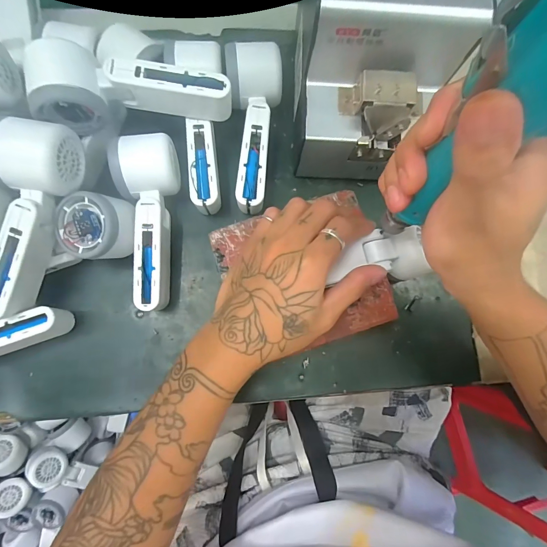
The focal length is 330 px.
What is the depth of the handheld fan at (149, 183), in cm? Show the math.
Opposite edges: (135, 135), (165, 308)
Real size: about 16.6 cm
Size in the image = sqrt((165 - 135)^2 + (308 - 135)^2) = 176 px
Distance = focal length * real size / size in the image = 330 * 16.6 / 176 = 31.1 cm
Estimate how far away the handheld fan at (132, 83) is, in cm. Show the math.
Opposite edges: (23, 71), (229, 117)
Real size: about 18.5 cm
Size in the image = sqrt((229 - 23)^2 + (117 - 71)^2) = 211 px
Distance = focal length * real size / size in the image = 330 * 18.5 / 211 = 28.9 cm
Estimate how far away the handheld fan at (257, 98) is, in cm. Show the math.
Opposite edges: (247, 42), (259, 212)
Real size: about 17.3 cm
Size in the image = sqrt((259 - 247)^2 + (212 - 42)^2) = 170 px
Distance = focal length * real size / size in the image = 330 * 17.3 / 170 = 33.6 cm
